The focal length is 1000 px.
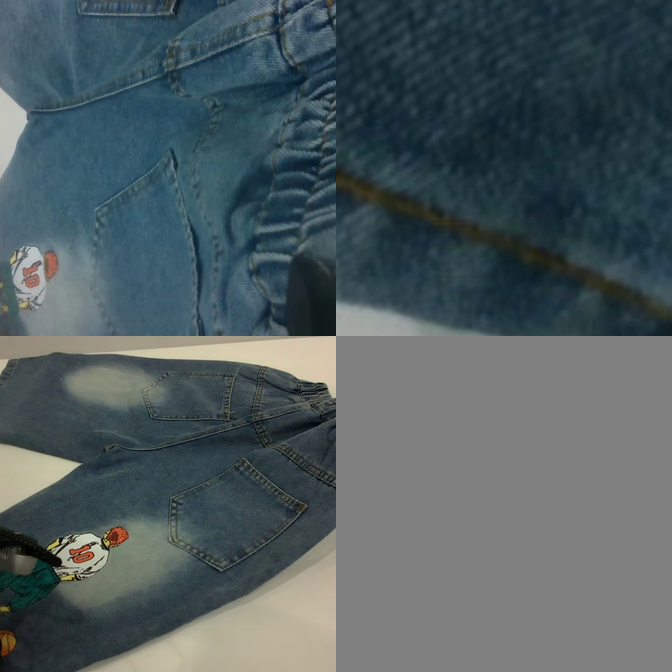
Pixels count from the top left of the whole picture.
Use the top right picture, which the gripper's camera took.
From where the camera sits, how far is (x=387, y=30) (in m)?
0.089

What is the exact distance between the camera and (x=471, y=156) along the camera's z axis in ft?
0.321

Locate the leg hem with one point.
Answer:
(505, 245)

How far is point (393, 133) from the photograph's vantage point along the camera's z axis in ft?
0.311

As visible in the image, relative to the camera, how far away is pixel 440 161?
0.097 metres

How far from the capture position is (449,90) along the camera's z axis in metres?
0.093

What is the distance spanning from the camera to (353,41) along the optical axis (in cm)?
8.9

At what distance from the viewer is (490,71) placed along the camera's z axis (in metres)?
0.093

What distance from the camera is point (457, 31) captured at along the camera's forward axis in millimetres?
90
